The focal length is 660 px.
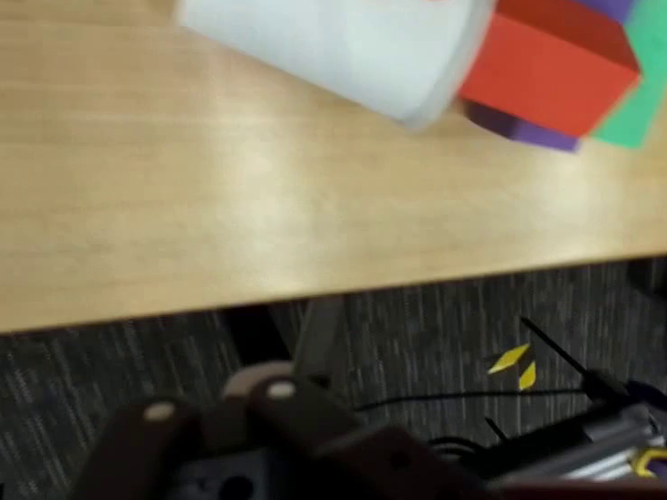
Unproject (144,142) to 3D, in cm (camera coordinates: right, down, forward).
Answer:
(-7.2, -4.2, 26.8)

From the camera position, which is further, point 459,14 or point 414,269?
point 414,269

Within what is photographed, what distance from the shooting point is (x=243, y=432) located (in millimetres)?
112

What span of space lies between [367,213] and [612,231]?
0.483 ft

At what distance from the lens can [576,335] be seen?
183.4 centimetres

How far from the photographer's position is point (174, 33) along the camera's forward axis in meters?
0.257

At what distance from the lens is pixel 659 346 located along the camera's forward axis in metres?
1.967

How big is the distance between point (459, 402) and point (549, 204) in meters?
1.516

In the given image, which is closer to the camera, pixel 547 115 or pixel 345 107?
pixel 547 115

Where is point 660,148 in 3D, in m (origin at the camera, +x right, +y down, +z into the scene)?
(0.177, -0.055, 0.344)

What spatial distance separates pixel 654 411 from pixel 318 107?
1.645ft

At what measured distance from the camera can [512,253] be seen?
0.337 meters

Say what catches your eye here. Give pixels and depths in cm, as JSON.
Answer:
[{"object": "red block", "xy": [551, 55], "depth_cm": 22.3}]

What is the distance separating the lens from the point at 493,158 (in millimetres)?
313

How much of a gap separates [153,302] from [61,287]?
36 mm

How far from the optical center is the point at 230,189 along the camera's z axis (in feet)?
0.933

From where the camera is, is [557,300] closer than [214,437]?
No

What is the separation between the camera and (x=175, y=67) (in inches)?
10.27
